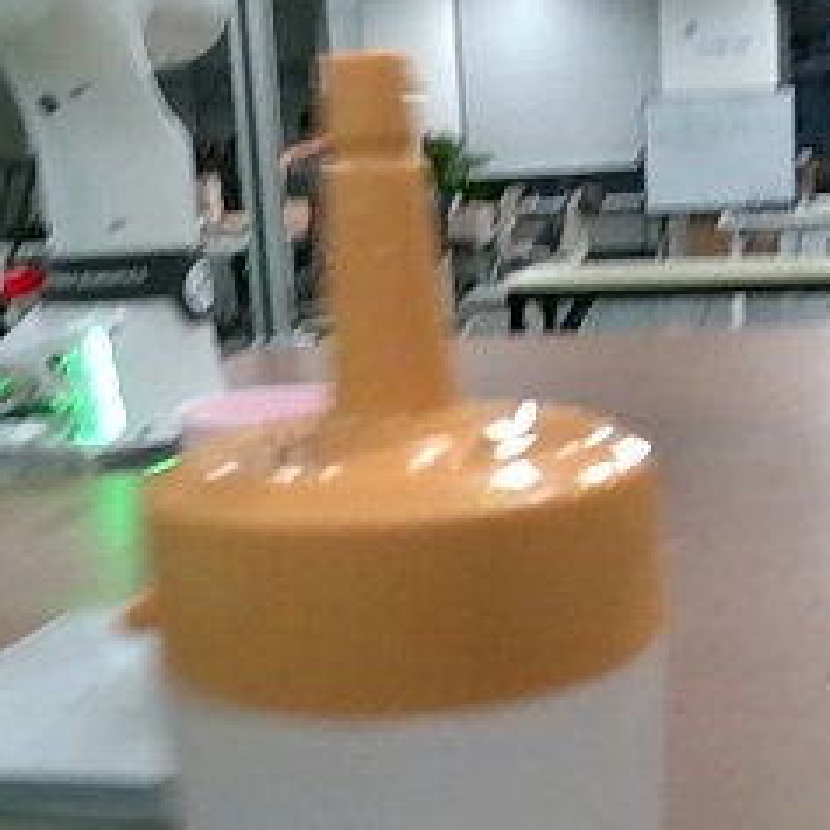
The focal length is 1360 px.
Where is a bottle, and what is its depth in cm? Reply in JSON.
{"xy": [415, 586], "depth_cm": 11.1}
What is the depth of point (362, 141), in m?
0.132
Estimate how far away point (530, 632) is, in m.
0.114
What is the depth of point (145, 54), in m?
0.989
